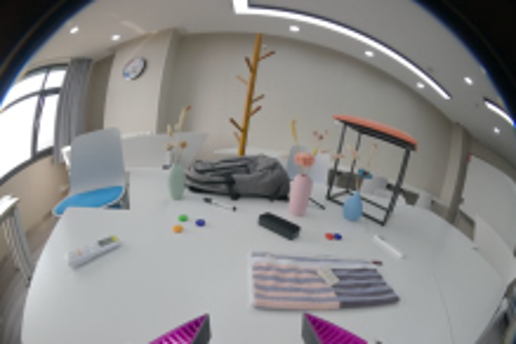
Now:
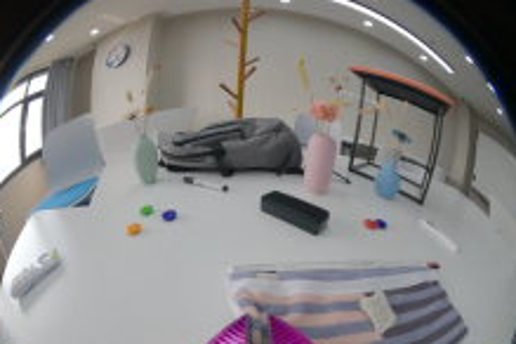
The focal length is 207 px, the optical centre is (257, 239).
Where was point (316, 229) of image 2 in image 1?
[291, 237]
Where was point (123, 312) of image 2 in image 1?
[181, 269]
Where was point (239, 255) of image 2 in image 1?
[245, 247]
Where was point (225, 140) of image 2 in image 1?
[234, 173]
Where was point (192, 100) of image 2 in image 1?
[199, 121]
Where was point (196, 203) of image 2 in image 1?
[216, 217]
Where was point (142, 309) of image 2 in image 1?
[193, 268]
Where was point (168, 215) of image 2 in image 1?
[199, 222]
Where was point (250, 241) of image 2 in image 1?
[252, 241]
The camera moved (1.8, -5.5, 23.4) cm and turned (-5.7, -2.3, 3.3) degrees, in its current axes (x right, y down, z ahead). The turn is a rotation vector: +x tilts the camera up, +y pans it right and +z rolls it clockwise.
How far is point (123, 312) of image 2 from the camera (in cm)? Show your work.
Match in image 1: (181, 269)
Lens distortion: too large to triangulate
Estimated depth: about 19.6 cm
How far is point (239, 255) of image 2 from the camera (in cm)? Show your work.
Match in image 1: (245, 247)
Lens distortion: small
Without the rotation = (245, 247) rotated by (5.7, 2.3, -3.3) degrees = (253, 227)
Disparity in y = 227 - 255 = -28 px
Pixels from centre = 227 - 239 = -12 px
Depth = (focal length * move down - pixels from centre * move ahead) / disparity = (207 * (-5.5) - (-12) * 23.4) / (-28) = (-1138.5 - (-280.8)) / (-28) = -857.7 / (-28) = 30.6 cm
